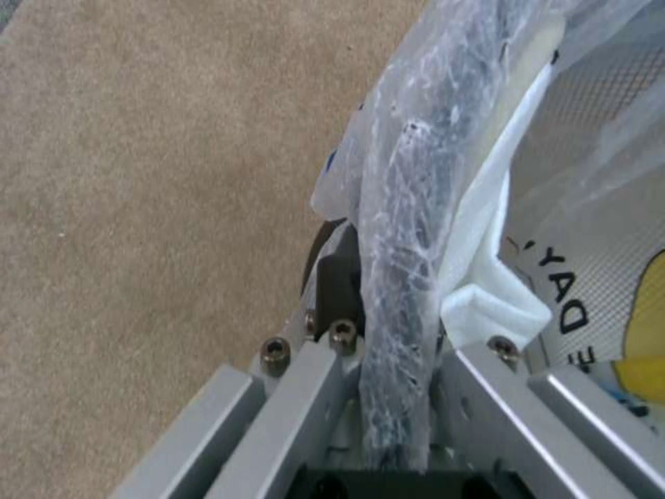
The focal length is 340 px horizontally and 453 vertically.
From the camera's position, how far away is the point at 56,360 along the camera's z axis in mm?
330

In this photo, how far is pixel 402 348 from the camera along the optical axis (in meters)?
0.09

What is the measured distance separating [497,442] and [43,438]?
0.40 metres

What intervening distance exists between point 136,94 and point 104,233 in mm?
140

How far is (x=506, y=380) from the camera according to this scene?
0.267 ft

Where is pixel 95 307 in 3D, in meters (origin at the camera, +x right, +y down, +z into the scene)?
(-0.247, 0.043, 0.348)

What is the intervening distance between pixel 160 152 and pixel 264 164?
12.4 cm

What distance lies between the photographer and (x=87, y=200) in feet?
1.22

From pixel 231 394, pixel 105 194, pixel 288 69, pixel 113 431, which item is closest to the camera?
pixel 231 394

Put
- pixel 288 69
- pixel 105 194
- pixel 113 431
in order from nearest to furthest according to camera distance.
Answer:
pixel 113 431 < pixel 105 194 < pixel 288 69

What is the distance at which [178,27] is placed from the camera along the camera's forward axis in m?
0.45

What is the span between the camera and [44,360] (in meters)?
0.33

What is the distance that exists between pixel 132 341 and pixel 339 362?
33.1cm

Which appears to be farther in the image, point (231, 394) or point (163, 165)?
point (163, 165)

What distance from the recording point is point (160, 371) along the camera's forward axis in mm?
344

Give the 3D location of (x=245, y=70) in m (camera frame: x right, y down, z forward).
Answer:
(-0.116, -0.182, 0.448)

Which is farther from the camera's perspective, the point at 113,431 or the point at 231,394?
the point at 113,431

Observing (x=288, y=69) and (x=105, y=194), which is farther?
(x=288, y=69)

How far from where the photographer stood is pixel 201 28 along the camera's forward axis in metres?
0.45

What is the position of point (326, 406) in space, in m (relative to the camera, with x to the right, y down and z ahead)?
(-0.001, 0.030, 0.087)

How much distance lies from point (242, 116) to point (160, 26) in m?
0.15

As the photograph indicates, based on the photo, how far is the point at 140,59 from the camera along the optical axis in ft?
1.40

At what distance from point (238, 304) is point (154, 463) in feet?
1.04
